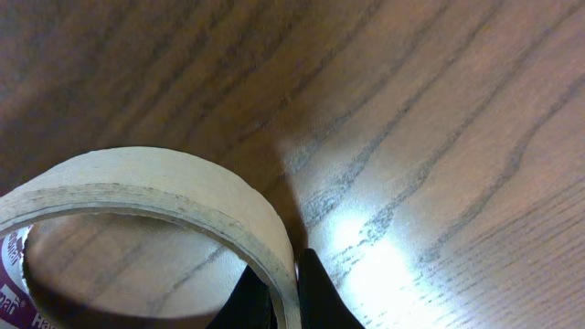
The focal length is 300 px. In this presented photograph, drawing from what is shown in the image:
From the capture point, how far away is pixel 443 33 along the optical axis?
75 mm

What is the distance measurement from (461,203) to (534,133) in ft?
0.095

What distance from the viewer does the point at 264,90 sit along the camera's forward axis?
0.249ft

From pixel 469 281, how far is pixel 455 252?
0.62 inches

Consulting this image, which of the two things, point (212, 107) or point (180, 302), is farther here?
point (180, 302)

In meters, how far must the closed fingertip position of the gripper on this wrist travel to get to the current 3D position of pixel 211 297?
0.029

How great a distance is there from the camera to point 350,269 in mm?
100

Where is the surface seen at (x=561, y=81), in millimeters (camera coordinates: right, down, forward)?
(76, -23, 82)

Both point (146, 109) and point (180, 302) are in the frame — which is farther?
point (180, 302)

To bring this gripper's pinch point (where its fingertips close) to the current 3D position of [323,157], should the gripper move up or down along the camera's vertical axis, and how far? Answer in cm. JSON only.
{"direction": "up", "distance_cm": 3.6}

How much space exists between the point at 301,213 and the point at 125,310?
6.9 cm

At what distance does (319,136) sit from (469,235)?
0.208 feet

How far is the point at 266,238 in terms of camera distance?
0.068m

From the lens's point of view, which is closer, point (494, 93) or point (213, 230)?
point (213, 230)

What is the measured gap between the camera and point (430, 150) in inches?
3.40

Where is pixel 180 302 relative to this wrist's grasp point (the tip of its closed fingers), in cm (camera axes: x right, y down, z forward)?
(-3.7, 1.2, 0.5)

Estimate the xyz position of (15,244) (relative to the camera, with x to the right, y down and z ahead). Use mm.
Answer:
(-76, 22, 81)

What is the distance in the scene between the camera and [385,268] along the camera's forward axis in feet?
0.331

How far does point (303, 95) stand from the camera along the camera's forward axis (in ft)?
0.254

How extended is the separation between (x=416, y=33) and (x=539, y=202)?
0.072 meters

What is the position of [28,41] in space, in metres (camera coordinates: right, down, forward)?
(-0.060, -0.028, 0.068)

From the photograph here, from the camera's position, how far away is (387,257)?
3.90 inches

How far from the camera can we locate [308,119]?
80 mm

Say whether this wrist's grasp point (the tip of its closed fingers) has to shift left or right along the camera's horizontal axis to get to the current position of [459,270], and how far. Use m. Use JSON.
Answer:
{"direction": "right", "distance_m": 0.060}

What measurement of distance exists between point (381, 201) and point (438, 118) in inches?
1.14
